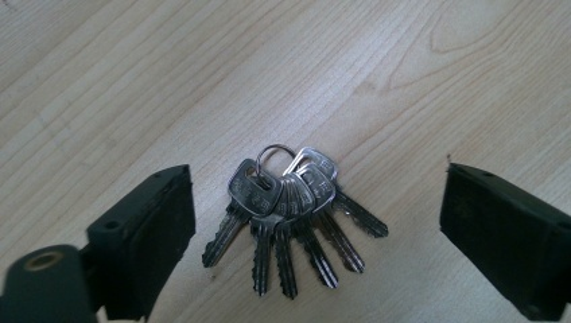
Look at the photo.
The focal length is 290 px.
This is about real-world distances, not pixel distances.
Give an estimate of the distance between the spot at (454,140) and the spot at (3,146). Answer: About 21.5 centimeters.
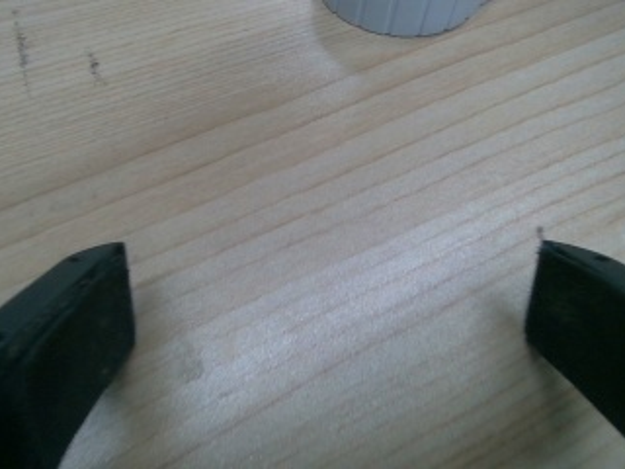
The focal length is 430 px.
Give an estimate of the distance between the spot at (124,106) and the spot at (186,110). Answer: About 1.9 centimeters.
